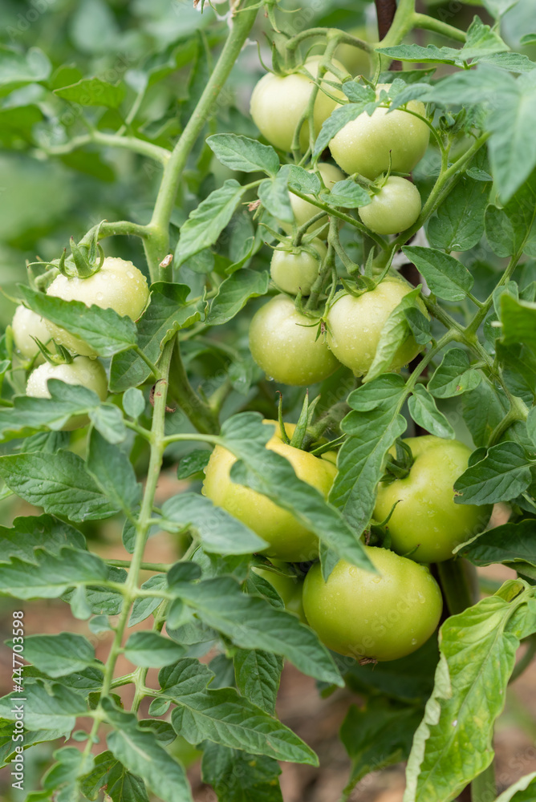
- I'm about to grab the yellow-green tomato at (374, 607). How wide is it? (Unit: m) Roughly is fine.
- 0.07 m
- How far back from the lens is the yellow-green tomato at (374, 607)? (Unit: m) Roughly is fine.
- I'd say 0.57 m.
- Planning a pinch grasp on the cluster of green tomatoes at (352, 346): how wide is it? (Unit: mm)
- Somewhere near 131 mm.
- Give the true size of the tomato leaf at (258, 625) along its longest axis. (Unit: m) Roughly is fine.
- Around 0.08 m, longest side.
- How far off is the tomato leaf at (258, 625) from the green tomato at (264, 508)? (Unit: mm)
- Straight line: 95 mm.
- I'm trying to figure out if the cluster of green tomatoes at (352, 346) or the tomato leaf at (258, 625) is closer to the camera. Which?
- That would be the tomato leaf.
